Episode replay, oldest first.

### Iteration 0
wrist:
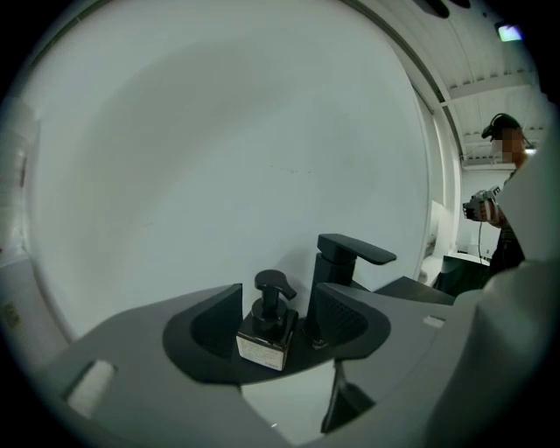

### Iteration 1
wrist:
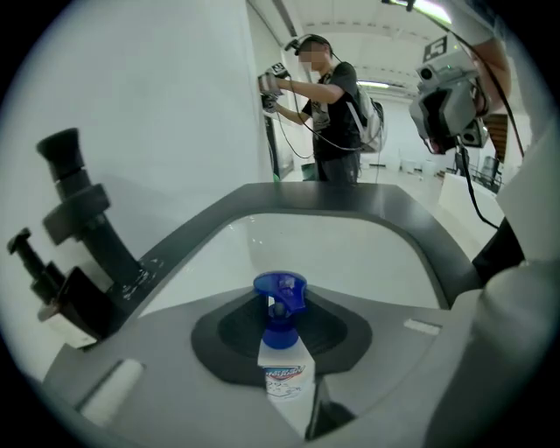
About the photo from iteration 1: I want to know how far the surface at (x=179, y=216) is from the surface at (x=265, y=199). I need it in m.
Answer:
~0.192 m
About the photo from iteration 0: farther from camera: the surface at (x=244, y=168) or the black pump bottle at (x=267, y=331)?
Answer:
The surface at (x=244, y=168)
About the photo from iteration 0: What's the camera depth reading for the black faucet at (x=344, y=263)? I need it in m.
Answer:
~0.150 m
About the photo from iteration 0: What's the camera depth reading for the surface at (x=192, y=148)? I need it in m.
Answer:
~0.147 m
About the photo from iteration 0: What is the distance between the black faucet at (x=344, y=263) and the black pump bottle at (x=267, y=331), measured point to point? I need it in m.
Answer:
~0.129 m
